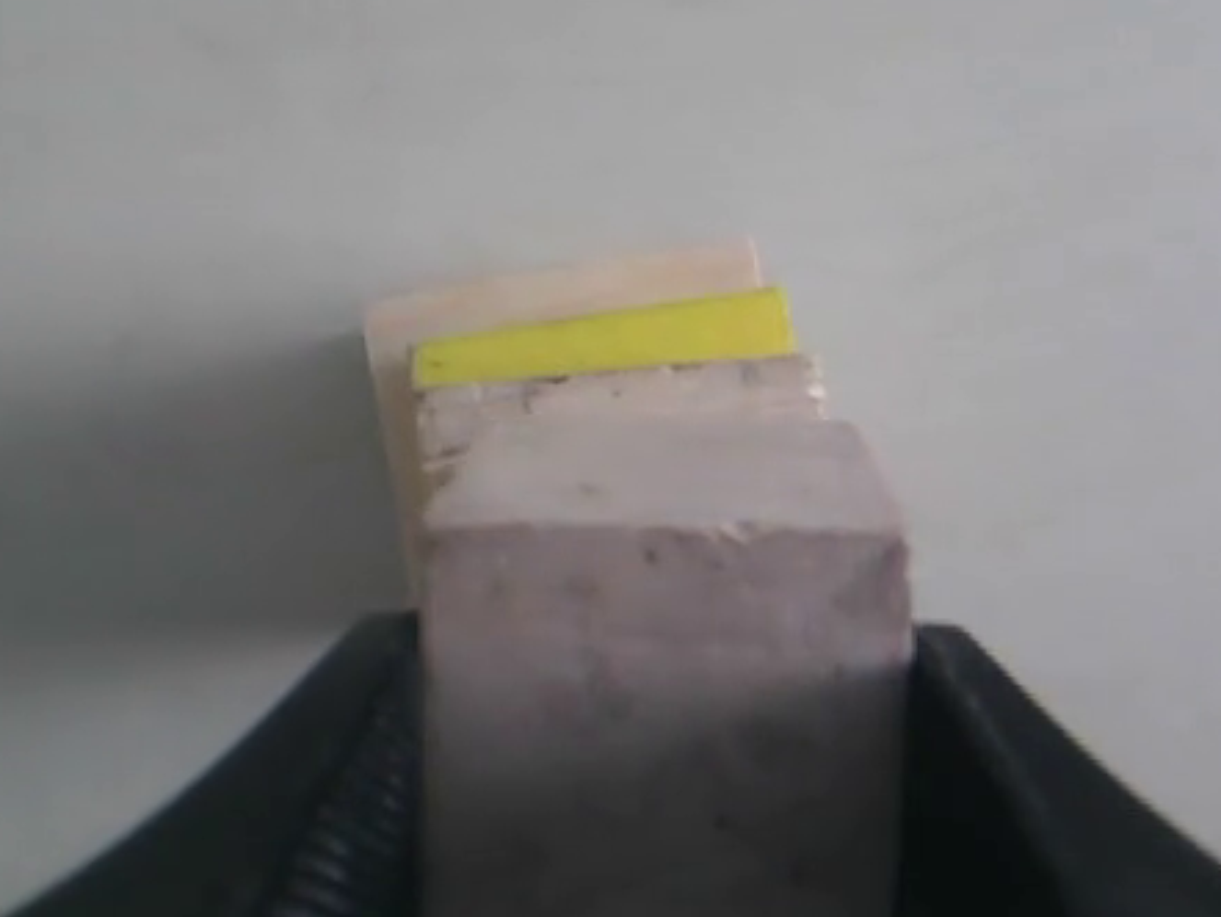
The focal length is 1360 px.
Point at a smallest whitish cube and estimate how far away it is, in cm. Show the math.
Location: (669, 642)
Endpoints: (425, 687), (903, 699)
Apparent span = √((903 − 425)² + (699 − 687)²) = 478 px
Physical span ≈ 3.7 cm
Depth = focal length × physical span ÷ apparent span = 1360 × 3.7 ÷ 478 = 10.5 cm
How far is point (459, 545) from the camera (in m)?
0.106
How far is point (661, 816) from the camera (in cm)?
10.0
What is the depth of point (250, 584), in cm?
34.0
